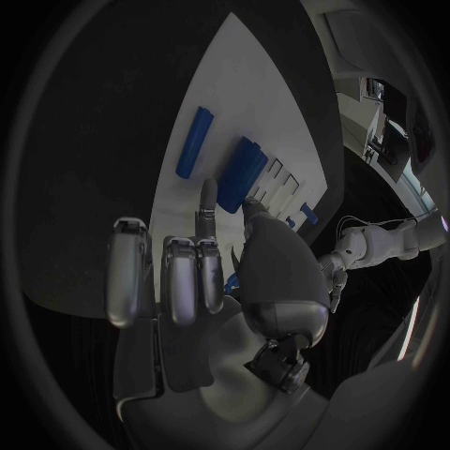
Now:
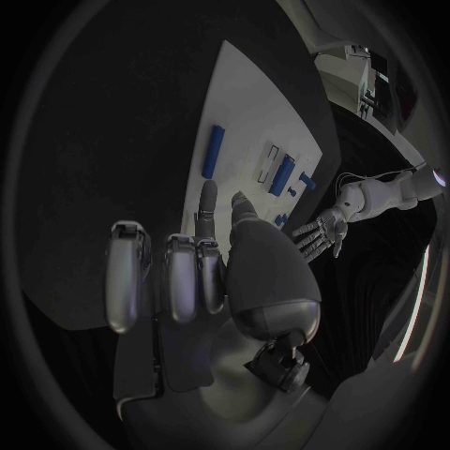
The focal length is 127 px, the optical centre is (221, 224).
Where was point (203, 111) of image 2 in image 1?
[190, 86]
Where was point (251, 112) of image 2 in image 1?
[254, 108]
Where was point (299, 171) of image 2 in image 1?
[301, 200]
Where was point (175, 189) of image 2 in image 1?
[144, 183]
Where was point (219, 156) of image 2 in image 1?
[205, 152]
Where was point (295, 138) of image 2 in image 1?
[303, 159]
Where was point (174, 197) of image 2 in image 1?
[142, 192]
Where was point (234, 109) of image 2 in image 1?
[232, 96]
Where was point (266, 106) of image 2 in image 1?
[274, 107]
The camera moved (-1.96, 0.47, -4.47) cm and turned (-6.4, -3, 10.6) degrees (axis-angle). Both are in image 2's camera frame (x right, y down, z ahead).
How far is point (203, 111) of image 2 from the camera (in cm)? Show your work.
In image 1: (190, 86)
Lens distortion: too large to triangulate
Estimated depth ≈ 11.4 cm
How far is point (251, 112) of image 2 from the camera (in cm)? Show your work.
In image 1: (254, 108)
Lens distortion: too large to triangulate
Estimated depth ≈ 14.0 cm
